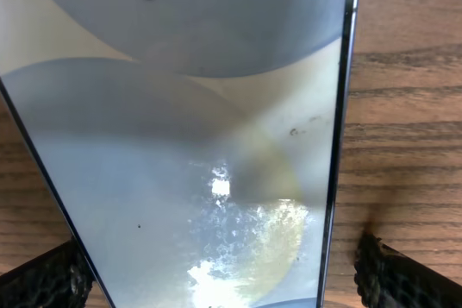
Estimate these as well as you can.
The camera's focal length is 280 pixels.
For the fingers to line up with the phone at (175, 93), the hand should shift 1cm left.
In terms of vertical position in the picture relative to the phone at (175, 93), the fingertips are further down.
